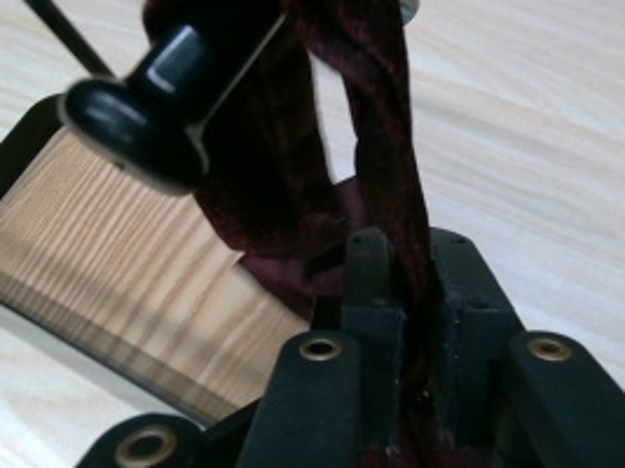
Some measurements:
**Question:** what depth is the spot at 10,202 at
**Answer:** 27.1 cm.

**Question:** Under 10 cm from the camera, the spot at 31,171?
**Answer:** No.

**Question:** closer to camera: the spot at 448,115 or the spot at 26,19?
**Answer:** The spot at 448,115.

